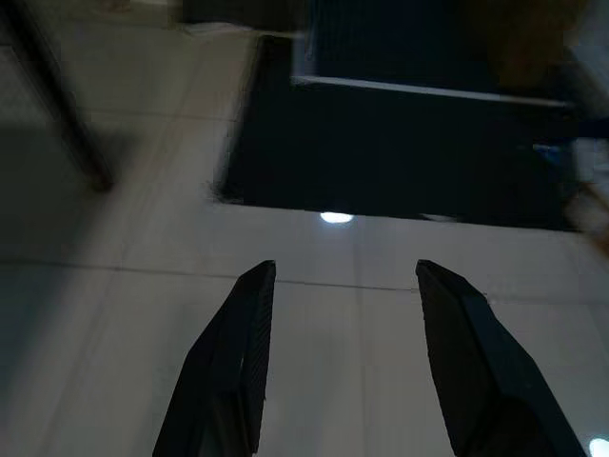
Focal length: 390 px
Compute the depth of the spot at [350, 240] in camera coordinates.
Answer:
92.9 cm.
From the spot at [44, 307], how far is the spot at [548, 267]?
Answer:
113.2 cm.
how far is it the spot at [370, 376] to the spot at [331, 217]
Answer:
39.1 cm.
Checking: how far is the spot at [68, 370] from the spot at [343, 313]?
Answer:
54.0 cm.
Looking at this photo, what's the depth of the spot at [44, 307]?
Answer:
79.5 cm.
Could you estimate how far the spot at [343, 313] is from the camera?
Answer:
81.5 cm.
For this image, is the spot at [331, 217] less than 50 cm away from the camera? Write 1 for yes and 0 for no.
Answer:
0
Looking at this photo, what's the depth of the spot at [68, 370]?
Answer:
72.1 cm.
